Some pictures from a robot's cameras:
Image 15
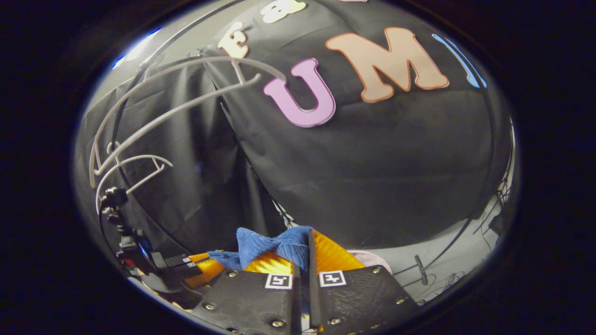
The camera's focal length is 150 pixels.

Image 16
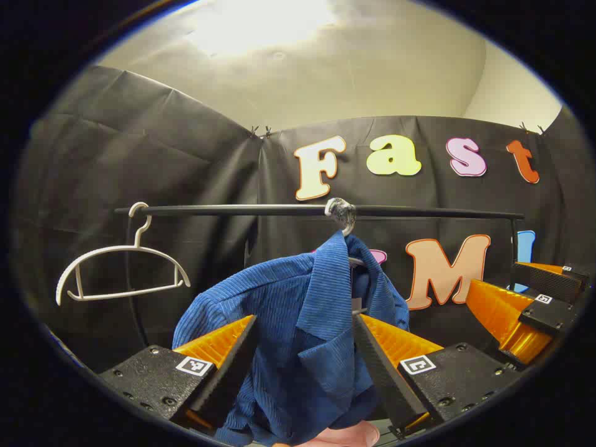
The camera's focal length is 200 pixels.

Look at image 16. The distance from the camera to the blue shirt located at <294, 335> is 169 millimetres.
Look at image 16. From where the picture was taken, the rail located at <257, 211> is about 268 millimetres away.
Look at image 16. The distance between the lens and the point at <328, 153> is 838 millimetres.
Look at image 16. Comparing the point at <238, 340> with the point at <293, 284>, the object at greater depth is the point at <293, 284>.
